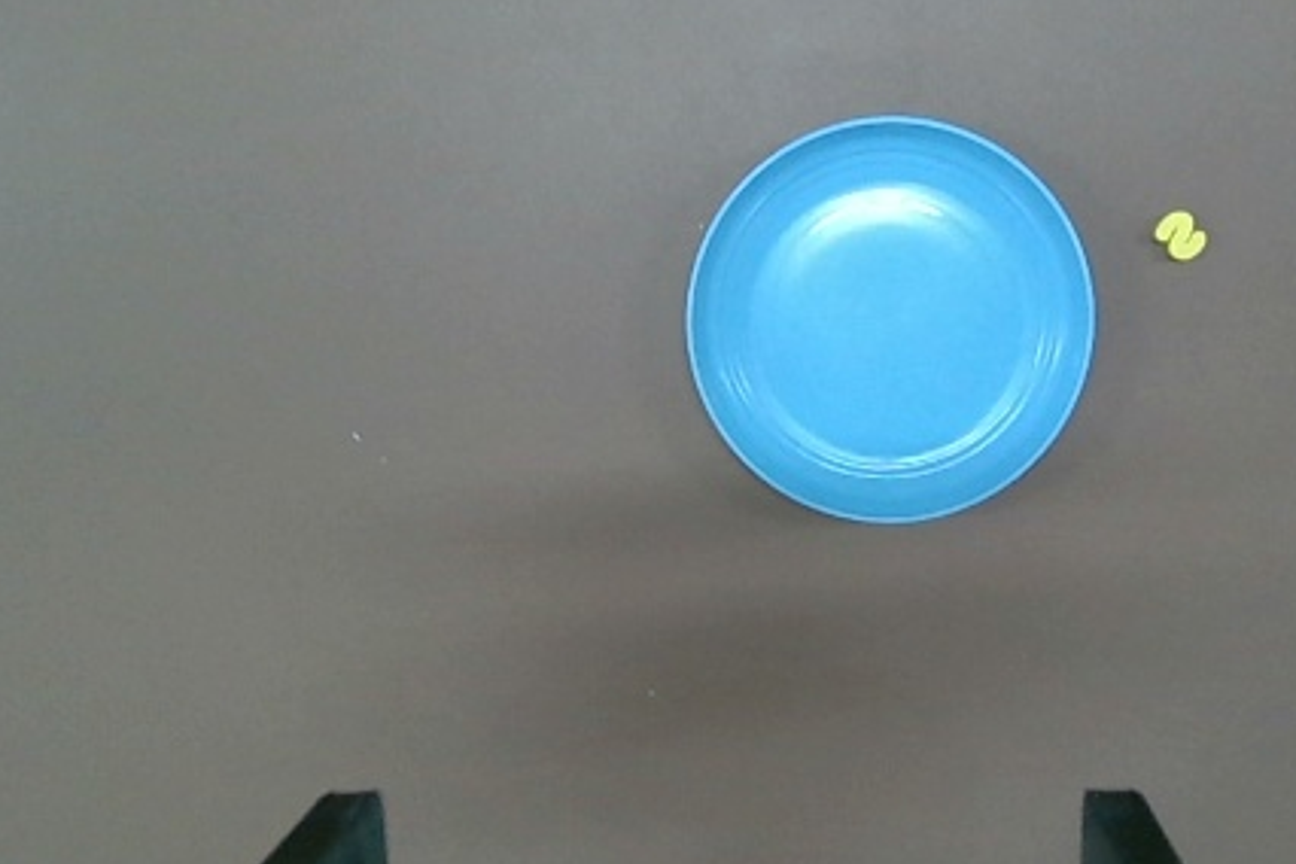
Q1. I need the width of the blue plate at pixel (886, 290). (Unit: cm)
A1. 19.6 centimetres.

Q2. Find the distance between the blue plate at pixel (886, 290) and the camera. (Unit: cm)
A2. 58.3 centimetres.

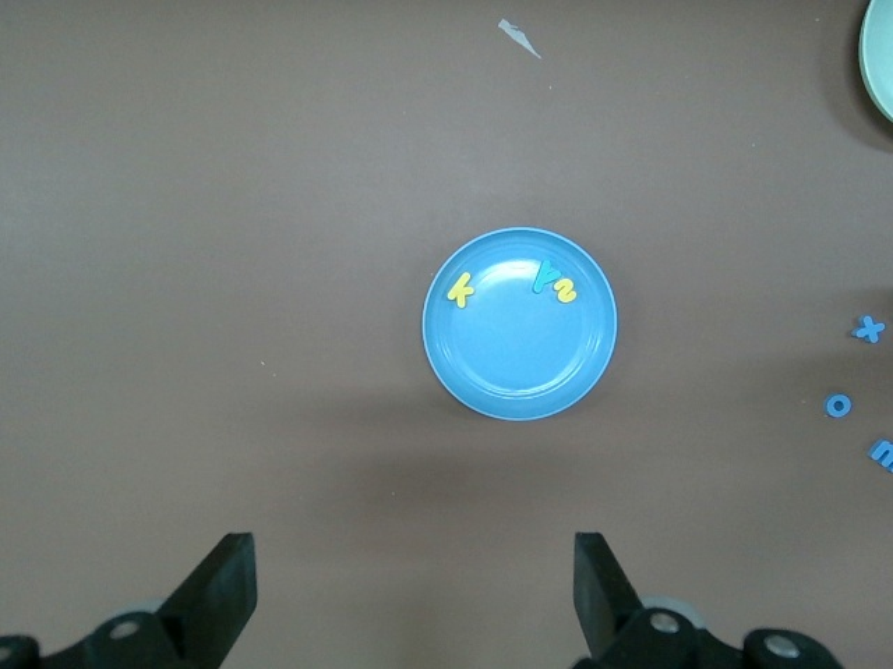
Q3. Find the distance between the blue plate at pixel (519, 317) and the camera. (Unit: cm)
A3. 56.2 centimetres.

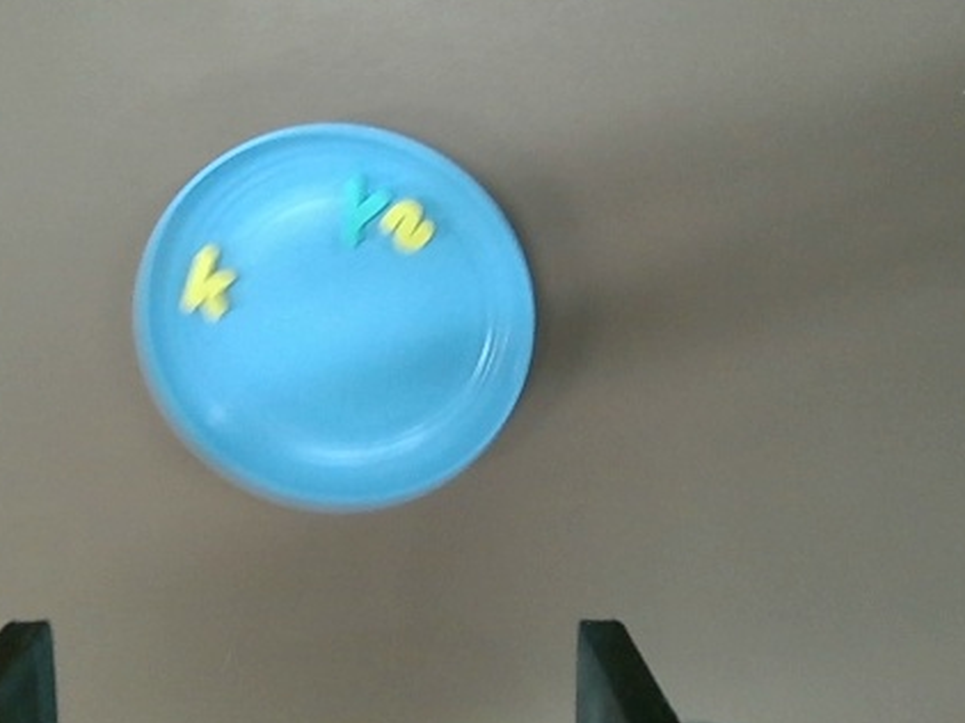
Q4. Find the distance between the blue plate at pixel (335, 305) and the camera. (Unit: cm)
A4. 45.5 centimetres.

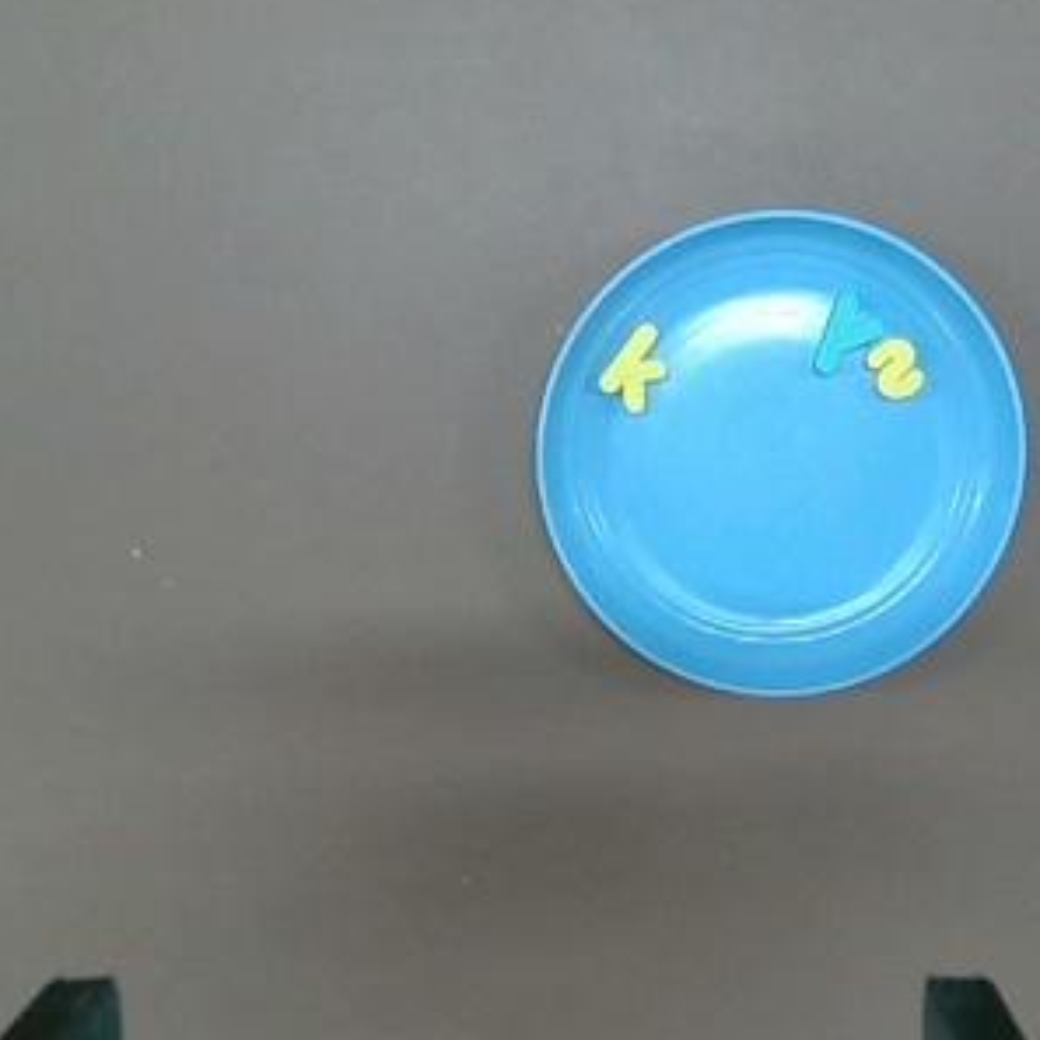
Q5. Find the distance between the blue plate at pixel (786, 446) and the camera. (Unit: cm)
A5. 56.3 centimetres.

